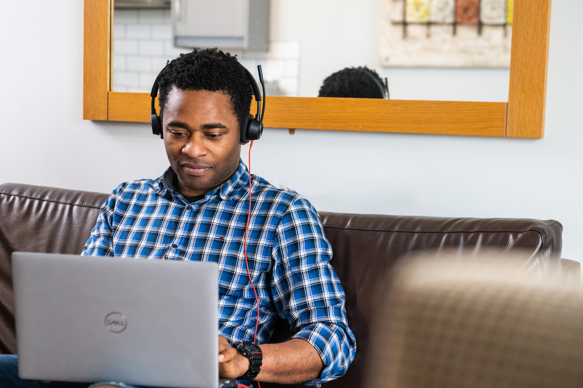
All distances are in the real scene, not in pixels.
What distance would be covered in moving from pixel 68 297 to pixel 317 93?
974 millimetres

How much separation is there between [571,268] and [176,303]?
894mm

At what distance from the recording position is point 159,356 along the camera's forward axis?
0.93 m

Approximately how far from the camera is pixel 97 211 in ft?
5.29

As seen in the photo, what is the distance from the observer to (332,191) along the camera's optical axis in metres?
1.73

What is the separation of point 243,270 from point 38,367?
1.55ft

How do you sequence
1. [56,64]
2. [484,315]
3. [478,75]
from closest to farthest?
[484,315] → [478,75] → [56,64]

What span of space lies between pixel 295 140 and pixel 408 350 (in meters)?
1.42

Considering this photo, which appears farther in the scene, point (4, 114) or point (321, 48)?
point (4, 114)

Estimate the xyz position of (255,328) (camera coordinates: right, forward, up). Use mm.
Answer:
(-78, 1309, -288)

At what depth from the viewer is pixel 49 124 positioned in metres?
2.02

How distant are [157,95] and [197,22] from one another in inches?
13.5

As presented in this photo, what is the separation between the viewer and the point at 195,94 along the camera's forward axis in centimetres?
138

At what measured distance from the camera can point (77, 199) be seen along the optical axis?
65.2 inches

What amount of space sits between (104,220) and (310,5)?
0.80 meters

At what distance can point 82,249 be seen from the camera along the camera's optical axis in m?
1.57

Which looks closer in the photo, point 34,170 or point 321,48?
point 321,48

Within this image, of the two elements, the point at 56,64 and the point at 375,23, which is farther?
the point at 56,64

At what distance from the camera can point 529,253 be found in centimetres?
126

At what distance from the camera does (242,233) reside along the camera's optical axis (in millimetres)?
1349

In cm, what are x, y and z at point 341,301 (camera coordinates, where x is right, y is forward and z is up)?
(10, 127, -22)

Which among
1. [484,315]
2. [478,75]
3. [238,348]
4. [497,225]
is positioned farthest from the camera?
[478,75]

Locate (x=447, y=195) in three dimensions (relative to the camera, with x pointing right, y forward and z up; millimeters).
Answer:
(410, 1629, -3)
